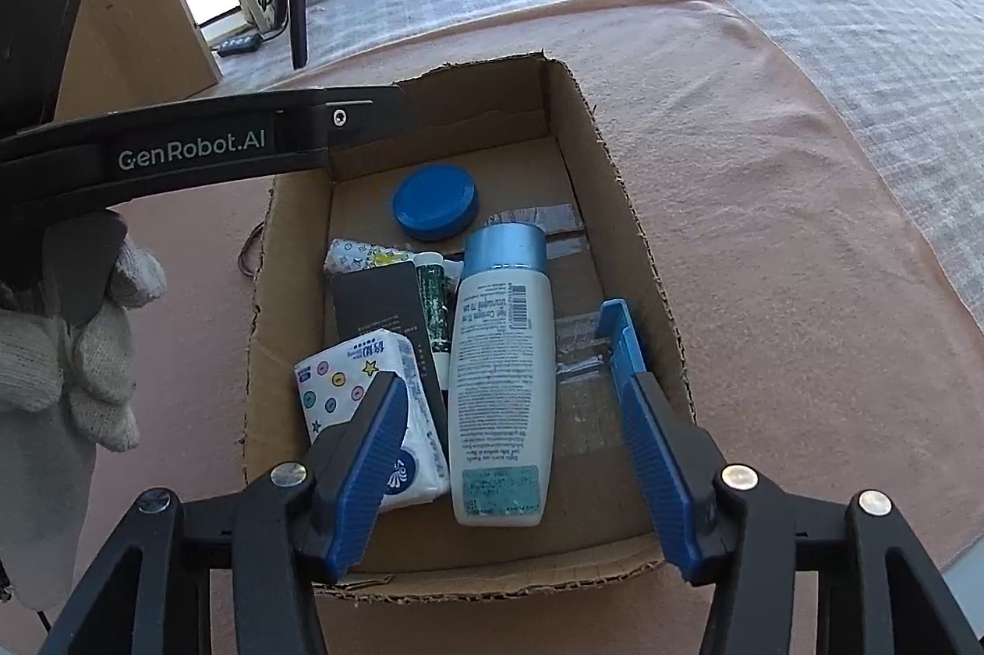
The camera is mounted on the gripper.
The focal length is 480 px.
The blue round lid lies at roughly 0.27 m from the camera.
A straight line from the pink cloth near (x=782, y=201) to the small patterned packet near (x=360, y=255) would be 0.26 m long.
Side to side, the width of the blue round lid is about 0.05 m.
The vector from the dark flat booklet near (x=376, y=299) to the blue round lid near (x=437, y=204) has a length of 0.07 m.
